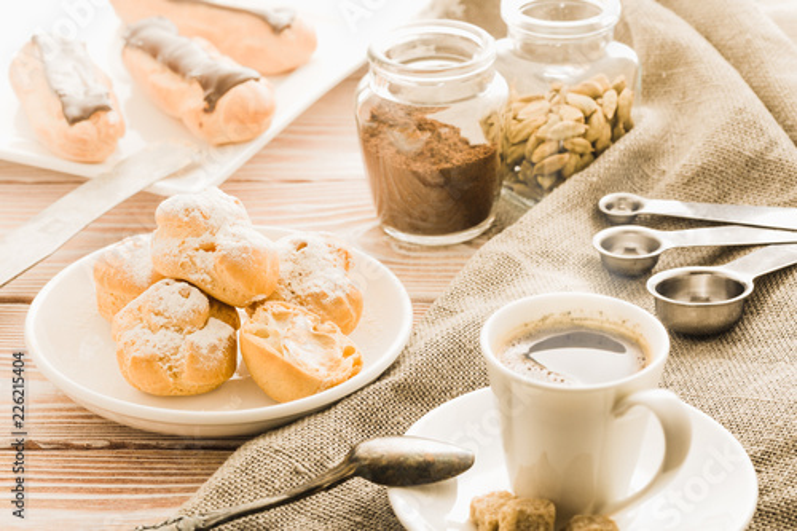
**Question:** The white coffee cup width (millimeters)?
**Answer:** 80

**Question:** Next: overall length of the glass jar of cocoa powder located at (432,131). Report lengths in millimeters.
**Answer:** 108

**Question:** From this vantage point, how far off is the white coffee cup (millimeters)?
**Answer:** 537

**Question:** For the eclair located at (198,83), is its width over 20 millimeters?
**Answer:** Yes.

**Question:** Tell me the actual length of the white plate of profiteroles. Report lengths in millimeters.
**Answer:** 153

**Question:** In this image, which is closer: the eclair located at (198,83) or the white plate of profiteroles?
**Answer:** white plate of profiteroles

